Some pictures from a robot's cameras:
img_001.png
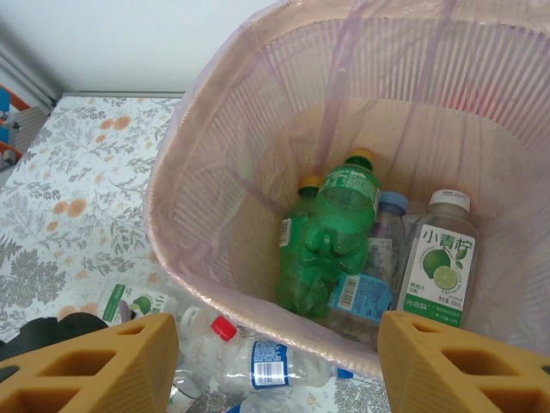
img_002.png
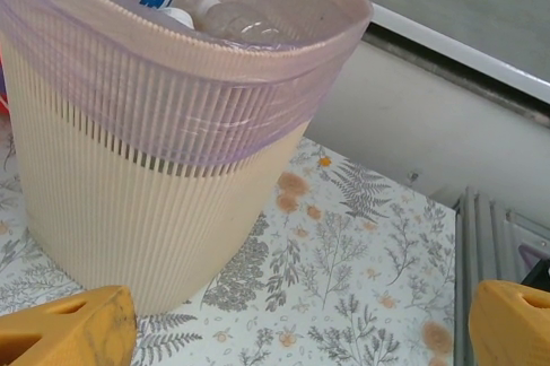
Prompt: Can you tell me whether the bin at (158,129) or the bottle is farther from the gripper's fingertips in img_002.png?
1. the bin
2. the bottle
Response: 2

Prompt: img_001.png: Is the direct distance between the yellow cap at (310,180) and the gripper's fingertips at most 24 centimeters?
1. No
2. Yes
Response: 1

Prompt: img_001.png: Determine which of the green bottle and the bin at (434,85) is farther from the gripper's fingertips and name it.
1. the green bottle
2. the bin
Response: 2

